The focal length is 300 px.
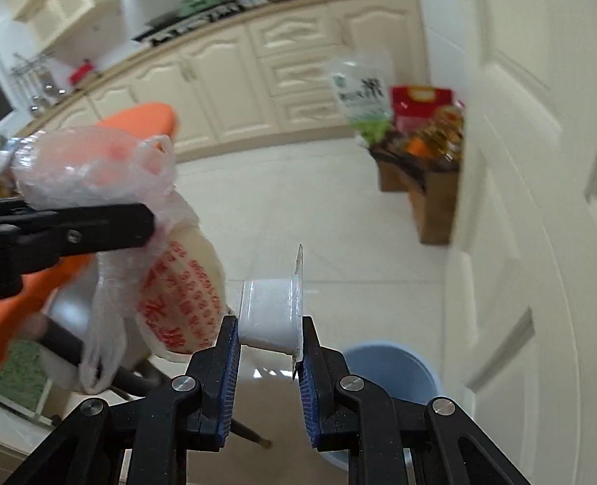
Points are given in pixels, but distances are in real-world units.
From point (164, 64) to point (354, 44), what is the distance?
3.296 feet

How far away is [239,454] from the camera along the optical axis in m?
0.626

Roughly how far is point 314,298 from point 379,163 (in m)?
0.582

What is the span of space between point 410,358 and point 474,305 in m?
0.167

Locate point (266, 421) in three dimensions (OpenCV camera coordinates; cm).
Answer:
(-7.3, 46.8, 68.5)

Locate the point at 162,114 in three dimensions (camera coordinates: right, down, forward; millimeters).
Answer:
(-185, -182, 364)

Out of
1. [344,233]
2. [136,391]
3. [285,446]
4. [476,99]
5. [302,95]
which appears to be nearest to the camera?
[136,391]

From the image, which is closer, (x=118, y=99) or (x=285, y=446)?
(x=285, y=446)

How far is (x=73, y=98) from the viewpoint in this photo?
1.366 metres

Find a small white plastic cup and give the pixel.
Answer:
(270,312)

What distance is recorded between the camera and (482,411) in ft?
1.168

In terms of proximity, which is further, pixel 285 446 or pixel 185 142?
pixel 185 142

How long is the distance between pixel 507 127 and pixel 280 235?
93.5 centimetres

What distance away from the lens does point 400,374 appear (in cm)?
56.9

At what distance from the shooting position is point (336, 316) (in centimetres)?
87.5

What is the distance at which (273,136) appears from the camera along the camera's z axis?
162.7 centimetres

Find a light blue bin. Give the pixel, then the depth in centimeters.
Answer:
(391, 376), 59.0 centimeters

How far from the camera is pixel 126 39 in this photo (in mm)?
1614

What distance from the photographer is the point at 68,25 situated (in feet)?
4.066
